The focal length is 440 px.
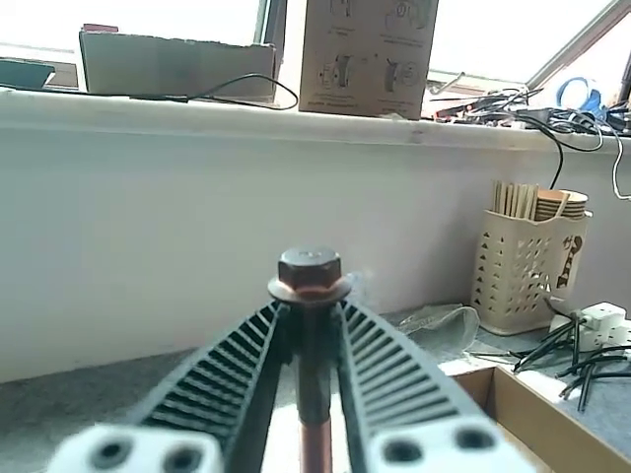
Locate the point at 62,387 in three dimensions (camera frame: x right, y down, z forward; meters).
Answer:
(-0.242, 0.145, 0.426)

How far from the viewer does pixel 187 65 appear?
0.43 metres

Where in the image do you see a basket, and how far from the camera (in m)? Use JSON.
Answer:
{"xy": [527, 256], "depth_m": 0.578}

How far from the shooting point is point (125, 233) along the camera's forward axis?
44.3 cm

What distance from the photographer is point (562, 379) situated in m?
0.50

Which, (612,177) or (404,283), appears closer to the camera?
(404,283)

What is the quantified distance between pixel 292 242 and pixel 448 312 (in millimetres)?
209

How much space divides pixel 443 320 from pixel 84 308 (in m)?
0.40

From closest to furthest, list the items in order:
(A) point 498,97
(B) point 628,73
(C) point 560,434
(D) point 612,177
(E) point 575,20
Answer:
1. (C) point 560,434
2. (A) point 498,97
3. (D) point 612,177
4. (B) point 628,73
5. (E) point 575,20

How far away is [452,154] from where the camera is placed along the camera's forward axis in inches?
23.78

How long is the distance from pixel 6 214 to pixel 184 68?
208 mm

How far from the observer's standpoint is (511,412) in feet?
1.32

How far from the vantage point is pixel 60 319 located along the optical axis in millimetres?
437

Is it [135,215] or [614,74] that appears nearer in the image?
[135,215]

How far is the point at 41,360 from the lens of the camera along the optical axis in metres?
0.44

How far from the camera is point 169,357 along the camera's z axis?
48.9 centimetres

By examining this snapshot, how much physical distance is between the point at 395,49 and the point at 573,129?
33.9 centimetres

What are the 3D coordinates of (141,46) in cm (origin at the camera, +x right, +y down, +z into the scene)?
(-16.1, -17.5, 41.3)
